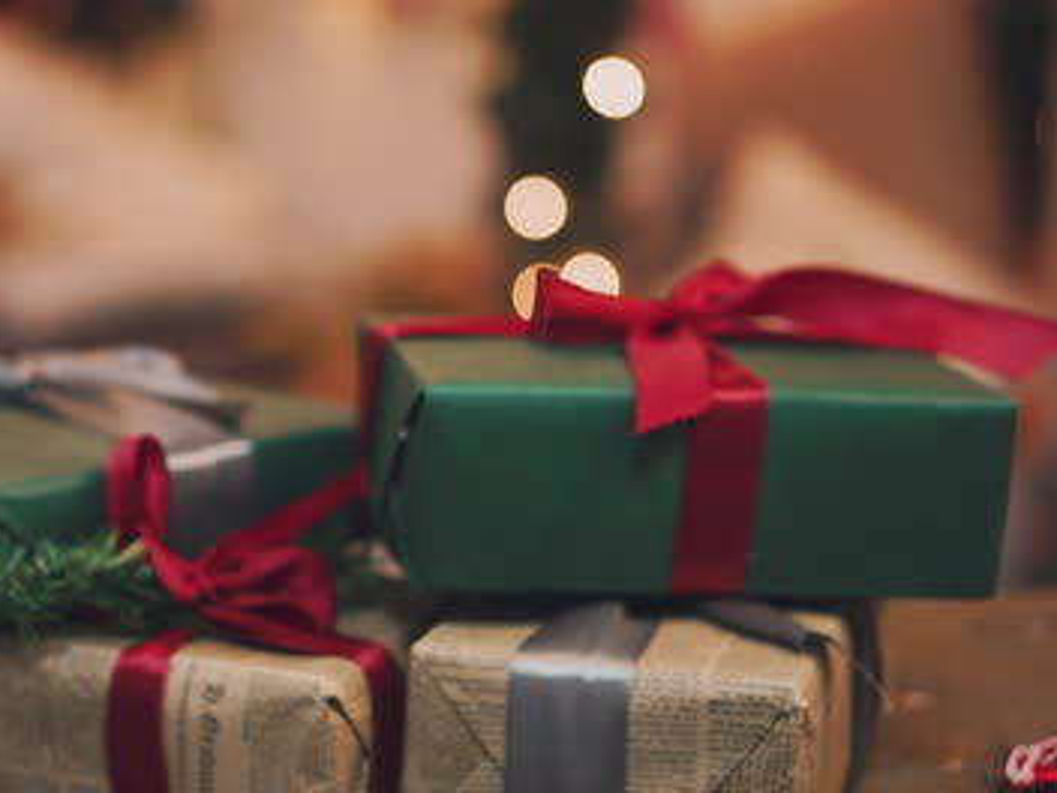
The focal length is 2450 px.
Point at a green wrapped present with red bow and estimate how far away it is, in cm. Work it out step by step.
Location: (704, 440)
Edges: (367, 452), (1010, 428)
Apparent span = sqrt((1010 - 367)^2 + (452 - 428)^2) = 643 px
Real span ≈ 21.3 cm
Distance = focal length * real span / apparent span = 2450 * 21.3 / 643 = 81.2 cm
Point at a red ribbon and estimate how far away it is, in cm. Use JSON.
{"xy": [728, 382], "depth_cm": 81.3}
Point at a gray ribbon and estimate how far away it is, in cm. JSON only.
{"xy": [94, 407], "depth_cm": 91.3}
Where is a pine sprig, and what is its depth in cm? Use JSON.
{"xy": [64, 581], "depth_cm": 81.6}
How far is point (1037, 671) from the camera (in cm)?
93.2
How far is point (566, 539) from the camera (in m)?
0.807
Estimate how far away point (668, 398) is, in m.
0.799
